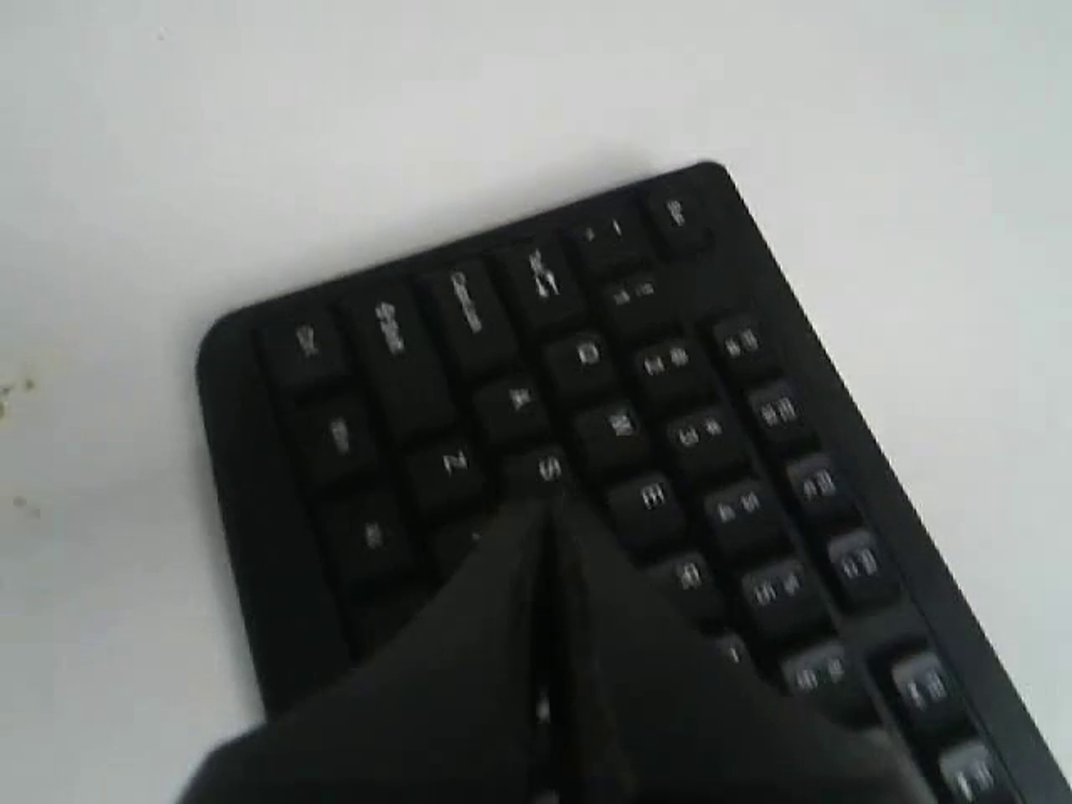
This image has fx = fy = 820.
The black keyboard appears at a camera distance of 19.4 cm.
